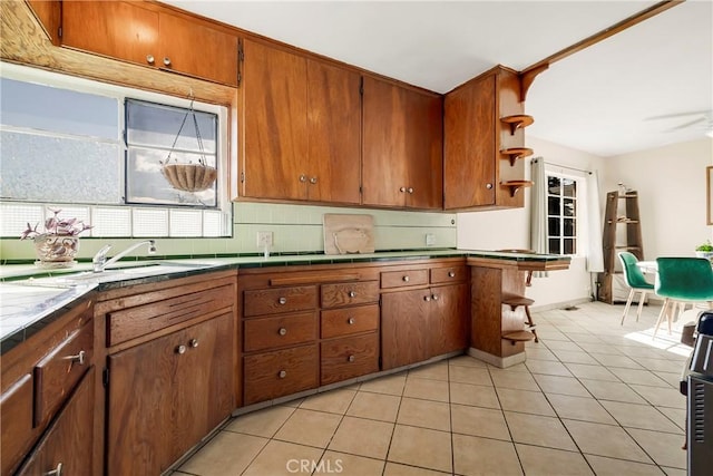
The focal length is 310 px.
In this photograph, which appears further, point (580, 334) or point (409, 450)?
point (580, 334)

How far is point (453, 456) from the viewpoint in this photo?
1522 mm

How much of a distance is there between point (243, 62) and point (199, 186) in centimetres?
88

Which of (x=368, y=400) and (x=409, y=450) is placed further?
(x=368, y=400)

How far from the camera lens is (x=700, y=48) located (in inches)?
91.3

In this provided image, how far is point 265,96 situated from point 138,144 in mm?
908

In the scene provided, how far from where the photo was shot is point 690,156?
453 cm

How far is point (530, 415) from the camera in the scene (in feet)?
6.12

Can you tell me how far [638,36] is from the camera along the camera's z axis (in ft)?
7.18

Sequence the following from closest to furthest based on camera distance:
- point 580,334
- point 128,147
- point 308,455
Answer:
point 308,455, point 128,147, point 580,334

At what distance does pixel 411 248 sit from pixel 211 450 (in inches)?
90.7

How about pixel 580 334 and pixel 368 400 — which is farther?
pixel 580 334

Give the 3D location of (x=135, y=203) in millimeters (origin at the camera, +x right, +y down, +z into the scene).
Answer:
(-1468, -229, 2037)

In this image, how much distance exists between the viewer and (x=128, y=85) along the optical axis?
1940mm

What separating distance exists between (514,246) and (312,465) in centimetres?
377

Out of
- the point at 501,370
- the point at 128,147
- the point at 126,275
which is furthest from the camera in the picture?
the point at 501,370

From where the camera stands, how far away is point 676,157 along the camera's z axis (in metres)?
4.65

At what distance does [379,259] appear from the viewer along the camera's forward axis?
7.53ft

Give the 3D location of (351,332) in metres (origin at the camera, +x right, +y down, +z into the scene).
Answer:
(-0.04, 0.68, 2.20)

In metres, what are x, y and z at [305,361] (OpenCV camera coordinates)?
(-0.34, 0.82, 2.03)

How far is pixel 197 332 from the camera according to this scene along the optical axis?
152 cm

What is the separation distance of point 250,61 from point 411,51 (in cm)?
116

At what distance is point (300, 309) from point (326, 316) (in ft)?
0.66
